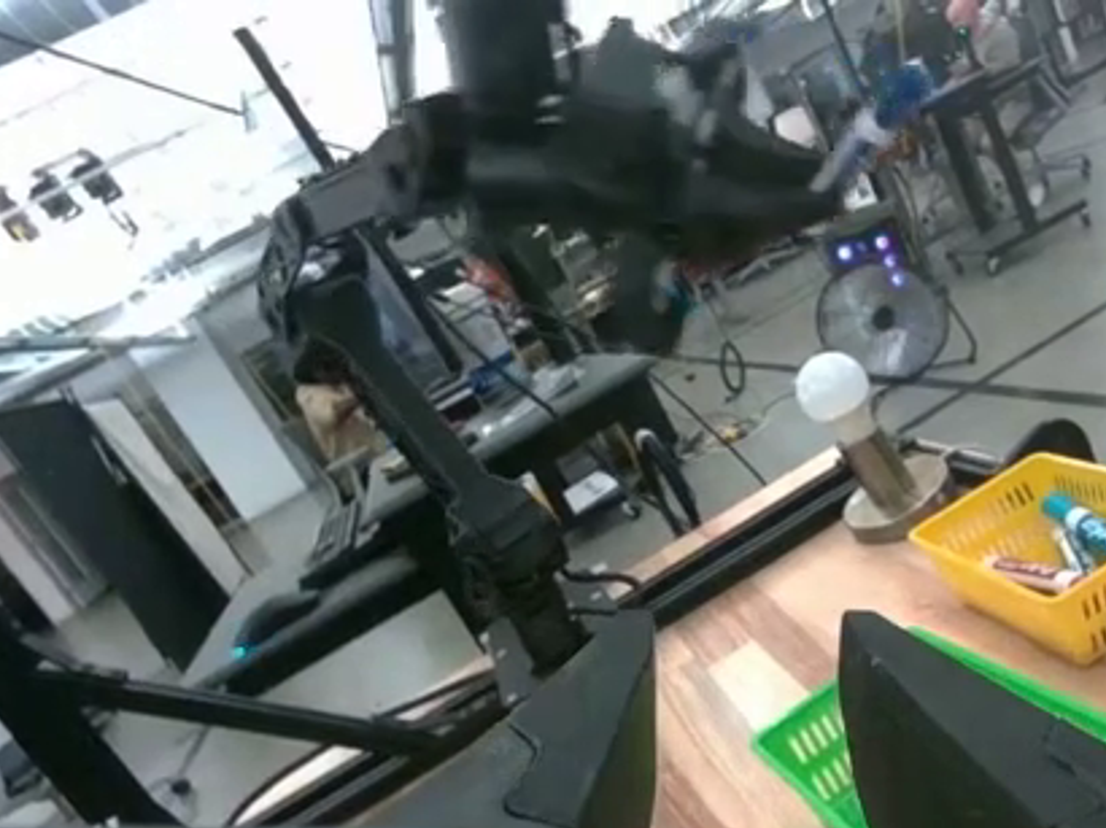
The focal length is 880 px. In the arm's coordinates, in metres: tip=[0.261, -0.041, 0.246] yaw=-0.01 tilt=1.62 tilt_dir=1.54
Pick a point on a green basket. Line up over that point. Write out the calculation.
Green basket: pixel (802, 743)
Going straight down, the gripper lands: below the image
Error right in the image ≈ -0.034 m
Error up in the image ≈ 0.306 m
Image right, in the arm's axes = (cos(yaw), sin(yaw)) = (cos(-0.01), sin(-0.01)) = (1.000, -0.010)
Image up, in the arm's axes = (-sin(yaw), cos(yaw)) = (0.010, 1.000)
Move = error right * image right + error up * image up = -0.034 * (1.000, -0.010) + 0.306 * (0.010, 1.000) = (-0.031, 0.306) m
New position = tip + move = (0.261, -0.041) + (-0.031, 0.306) = (0.230, 0.265) m
Length of the move = sqrt((-0.031)^2 + 0.306^2) = 0.308 m
Lined up already (within 0.02 m)? 0.308 >= 0.02, so no
